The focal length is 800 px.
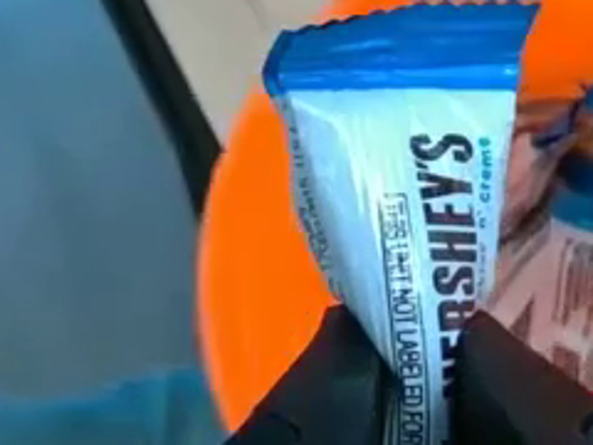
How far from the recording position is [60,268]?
159.2 centimetres

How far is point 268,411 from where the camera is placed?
7.4 cm

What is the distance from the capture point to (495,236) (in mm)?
90

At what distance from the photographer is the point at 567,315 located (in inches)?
8.55

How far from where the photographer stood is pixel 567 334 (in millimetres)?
218

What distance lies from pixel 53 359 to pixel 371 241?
1.591 meters

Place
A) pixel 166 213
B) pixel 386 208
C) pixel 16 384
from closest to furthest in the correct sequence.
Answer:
pixel 386 208 → pixel 166 213 → pixel 16 384

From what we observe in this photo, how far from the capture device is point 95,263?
5.046 ft

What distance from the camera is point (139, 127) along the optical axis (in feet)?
4.943

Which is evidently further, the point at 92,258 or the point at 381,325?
the point at 92,258

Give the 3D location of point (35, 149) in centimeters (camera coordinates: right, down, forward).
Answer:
(-52.7, -14.9, 165.7)

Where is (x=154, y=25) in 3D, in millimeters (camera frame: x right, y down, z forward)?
(-67, -93, 382)

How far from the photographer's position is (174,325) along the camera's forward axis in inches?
55.92

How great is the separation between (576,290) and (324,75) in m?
0.151

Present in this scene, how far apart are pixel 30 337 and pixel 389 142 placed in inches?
64.67

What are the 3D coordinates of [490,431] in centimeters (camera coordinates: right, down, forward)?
(1.9, 2.0, 7.6)

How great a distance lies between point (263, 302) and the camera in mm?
214

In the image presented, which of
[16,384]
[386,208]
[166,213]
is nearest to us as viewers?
[386,208]

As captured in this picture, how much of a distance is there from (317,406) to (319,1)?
0.279 metres

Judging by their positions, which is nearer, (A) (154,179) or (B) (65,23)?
(A) (154,179)

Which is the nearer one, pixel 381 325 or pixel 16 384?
pixel 381 325
